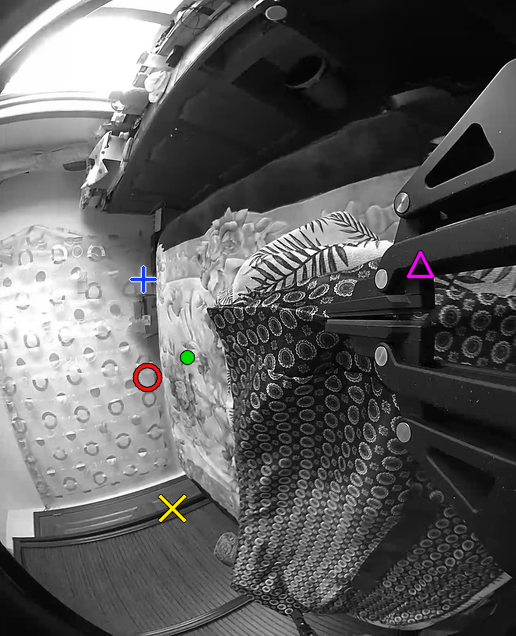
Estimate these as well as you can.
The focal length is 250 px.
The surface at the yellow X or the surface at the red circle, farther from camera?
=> the surface at the red circle
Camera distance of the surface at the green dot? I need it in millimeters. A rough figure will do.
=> 1078 millimeters
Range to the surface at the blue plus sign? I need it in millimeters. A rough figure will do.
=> 1731 millimeters
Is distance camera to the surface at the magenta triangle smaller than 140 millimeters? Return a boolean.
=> true
